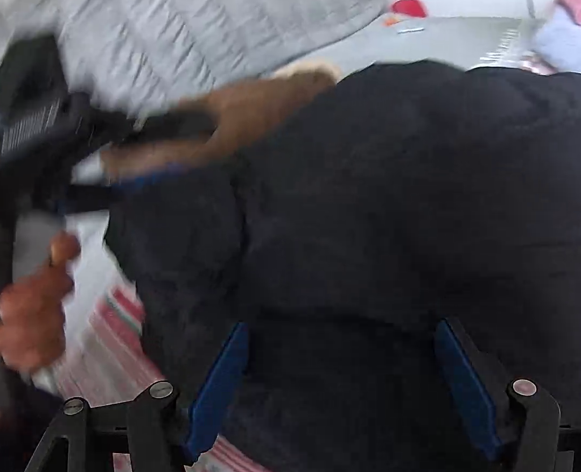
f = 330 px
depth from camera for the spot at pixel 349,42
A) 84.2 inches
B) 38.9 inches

B

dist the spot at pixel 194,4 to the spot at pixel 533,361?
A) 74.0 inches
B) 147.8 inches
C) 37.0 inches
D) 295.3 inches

C

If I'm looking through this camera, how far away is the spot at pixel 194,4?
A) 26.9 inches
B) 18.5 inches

A

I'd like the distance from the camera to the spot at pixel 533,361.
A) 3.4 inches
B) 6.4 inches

A

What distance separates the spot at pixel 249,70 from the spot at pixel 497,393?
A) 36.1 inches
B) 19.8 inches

A

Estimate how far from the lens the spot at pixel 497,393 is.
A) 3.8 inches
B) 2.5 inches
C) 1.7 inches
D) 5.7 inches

B

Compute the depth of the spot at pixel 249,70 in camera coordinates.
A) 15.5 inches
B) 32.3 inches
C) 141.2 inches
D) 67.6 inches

B

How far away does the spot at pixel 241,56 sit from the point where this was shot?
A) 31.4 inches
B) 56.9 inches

A

